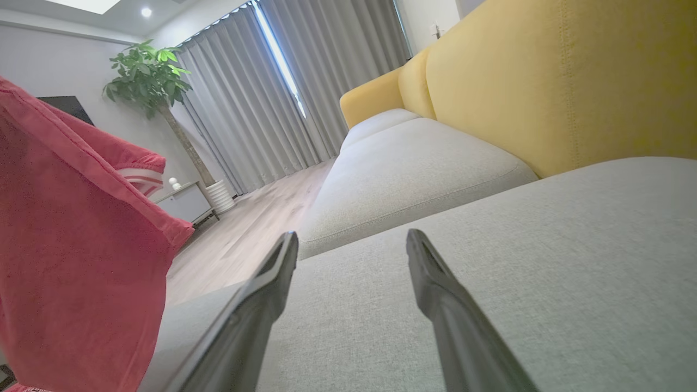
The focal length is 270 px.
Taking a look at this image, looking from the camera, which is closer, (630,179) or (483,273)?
(483,273)

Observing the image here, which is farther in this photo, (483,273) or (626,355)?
(483,273)

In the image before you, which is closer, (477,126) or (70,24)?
(477,126)

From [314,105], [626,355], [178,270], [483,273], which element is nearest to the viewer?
[626,355]

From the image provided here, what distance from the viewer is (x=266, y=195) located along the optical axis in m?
3.167

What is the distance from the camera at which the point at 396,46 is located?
3.108 m

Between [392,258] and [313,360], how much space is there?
15.1cm

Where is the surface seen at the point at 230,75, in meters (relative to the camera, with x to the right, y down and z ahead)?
(-1.508, -1.808, 3.381)

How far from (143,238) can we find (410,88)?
1890mm

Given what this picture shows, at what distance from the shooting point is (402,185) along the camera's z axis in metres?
0.618

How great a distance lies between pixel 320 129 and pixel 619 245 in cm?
360.4

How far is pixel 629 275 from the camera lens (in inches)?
7.58

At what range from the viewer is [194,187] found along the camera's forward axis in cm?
279.7

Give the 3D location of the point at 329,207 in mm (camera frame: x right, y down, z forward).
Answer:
(-51, -25, 690)

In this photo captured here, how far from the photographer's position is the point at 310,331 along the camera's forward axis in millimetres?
269

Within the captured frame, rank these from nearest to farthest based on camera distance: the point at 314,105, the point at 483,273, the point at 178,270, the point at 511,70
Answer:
the point at 483,273, the point at 511,70, the point at 178,270, the point at 314,105

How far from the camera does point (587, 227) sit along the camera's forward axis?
25.4 cm

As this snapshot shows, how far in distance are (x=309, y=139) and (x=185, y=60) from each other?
1.836 m

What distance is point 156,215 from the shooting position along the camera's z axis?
25.1 cm

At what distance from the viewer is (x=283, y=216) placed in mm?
2080

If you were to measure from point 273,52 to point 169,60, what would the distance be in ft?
3.799

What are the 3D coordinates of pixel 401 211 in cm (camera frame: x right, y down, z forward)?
(11.0, -1.3, 56.6)

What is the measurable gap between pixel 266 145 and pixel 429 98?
2760 millimetres
